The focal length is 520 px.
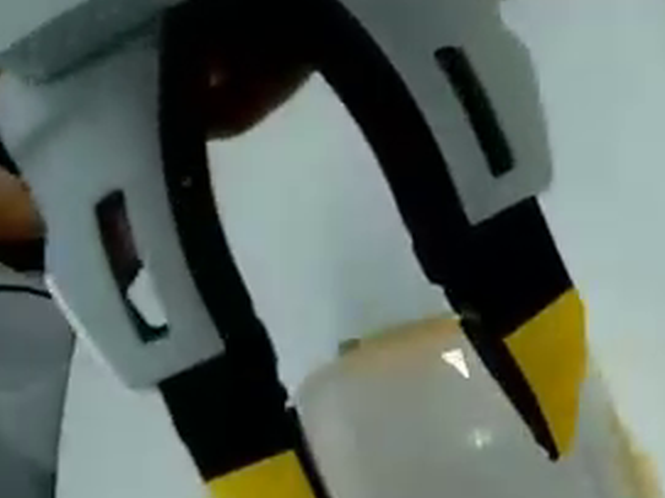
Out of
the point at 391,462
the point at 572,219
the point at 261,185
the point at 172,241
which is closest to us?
the point at 172,241

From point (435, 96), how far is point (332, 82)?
0.089 ft

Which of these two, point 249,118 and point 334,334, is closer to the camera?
point 249,118

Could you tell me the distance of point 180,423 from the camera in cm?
9.5

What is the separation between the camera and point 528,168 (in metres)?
0.095

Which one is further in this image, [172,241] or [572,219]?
[572,219]

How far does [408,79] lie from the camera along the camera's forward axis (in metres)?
0.091

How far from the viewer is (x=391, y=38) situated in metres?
0.089

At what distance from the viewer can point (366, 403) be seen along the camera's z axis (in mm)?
248

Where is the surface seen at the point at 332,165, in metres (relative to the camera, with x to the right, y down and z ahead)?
(-0.002, -0.065, 0.401)

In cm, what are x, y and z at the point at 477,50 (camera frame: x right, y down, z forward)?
(2.4, -3.8, 9.0)

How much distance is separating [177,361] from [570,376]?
0.276 ft

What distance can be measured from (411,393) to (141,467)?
0.176 m

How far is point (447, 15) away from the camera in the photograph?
0.088 meters

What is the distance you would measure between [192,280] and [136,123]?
0.031 meters

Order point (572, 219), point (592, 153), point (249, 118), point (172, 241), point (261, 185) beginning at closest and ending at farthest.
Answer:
1. point (172, 241)
2. point (249, 118)
3. point (572, 219)
4. point (592, 153)
5. point (261, 185)

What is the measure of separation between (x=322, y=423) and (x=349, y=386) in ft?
0.077

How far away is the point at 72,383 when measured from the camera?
36.9 cm

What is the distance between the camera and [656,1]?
0.466 meters

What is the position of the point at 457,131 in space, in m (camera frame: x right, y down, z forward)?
(0.022, -0.022, 0.092)

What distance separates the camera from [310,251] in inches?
13.42

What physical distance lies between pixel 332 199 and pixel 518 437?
218 millimetres

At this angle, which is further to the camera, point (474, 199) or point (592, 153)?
point (592, 153)
